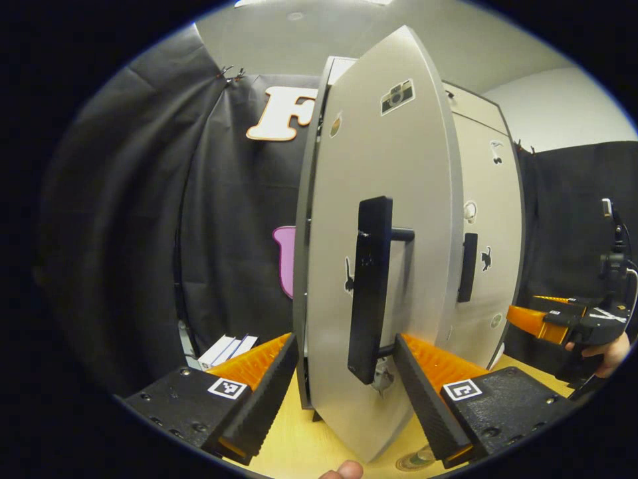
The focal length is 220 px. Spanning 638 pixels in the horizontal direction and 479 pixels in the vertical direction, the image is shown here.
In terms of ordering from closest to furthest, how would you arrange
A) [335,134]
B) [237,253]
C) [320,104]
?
[335,134] < [320,104] < [237,253]

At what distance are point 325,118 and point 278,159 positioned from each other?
0.336 meters

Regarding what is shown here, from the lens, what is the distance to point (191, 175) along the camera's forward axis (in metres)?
0.536

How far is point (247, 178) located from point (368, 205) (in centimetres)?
56.7

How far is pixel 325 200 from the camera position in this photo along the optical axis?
270 mm

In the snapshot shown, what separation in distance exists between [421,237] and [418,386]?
104 mm

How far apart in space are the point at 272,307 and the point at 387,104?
64.6cm

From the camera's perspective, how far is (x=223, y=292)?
0.606 metres

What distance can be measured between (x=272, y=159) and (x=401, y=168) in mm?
549

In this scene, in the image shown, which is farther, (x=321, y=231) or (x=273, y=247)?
(x=273, y=247)

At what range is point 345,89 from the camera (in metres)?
0.252

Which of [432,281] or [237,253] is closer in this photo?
[432,281]

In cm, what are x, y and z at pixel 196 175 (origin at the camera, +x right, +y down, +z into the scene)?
(-38.1, -21.6, 54.5)

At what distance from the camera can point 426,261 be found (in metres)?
0.122

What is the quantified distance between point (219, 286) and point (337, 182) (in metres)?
0.546

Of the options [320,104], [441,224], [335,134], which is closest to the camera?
[441,224]

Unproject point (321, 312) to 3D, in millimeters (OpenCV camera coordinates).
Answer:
(2, 106, 258)

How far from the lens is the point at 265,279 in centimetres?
62.3

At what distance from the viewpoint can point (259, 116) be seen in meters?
0.594

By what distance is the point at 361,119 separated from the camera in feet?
0.673

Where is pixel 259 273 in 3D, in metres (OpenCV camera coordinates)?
(-0.182, 0.114, 0.620)

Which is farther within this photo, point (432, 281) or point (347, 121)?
point (347, 121)

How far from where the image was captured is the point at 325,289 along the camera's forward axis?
0.831 feet
